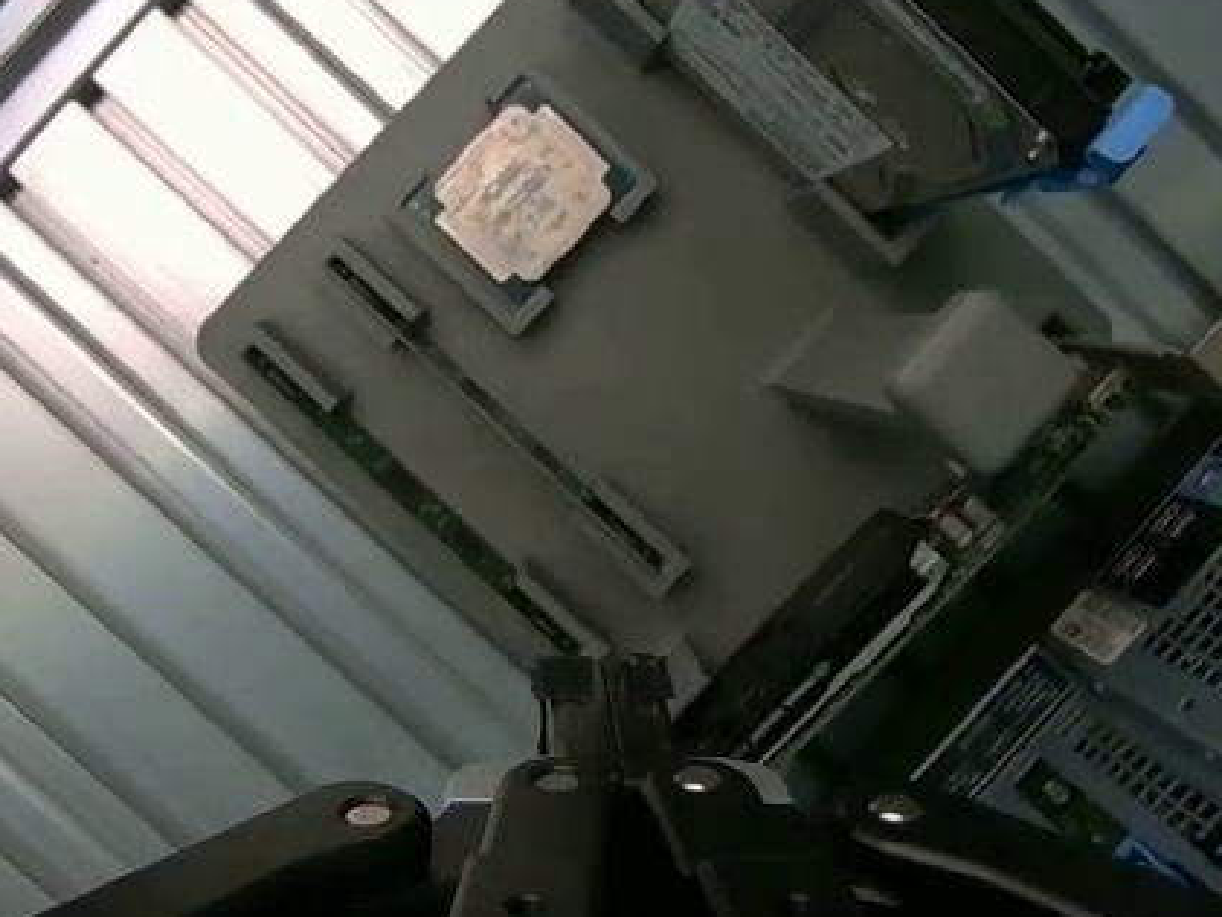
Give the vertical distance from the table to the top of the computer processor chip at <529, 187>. Its top is 2.2 cm up.
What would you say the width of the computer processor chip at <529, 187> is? It's about 4.9 cm across.
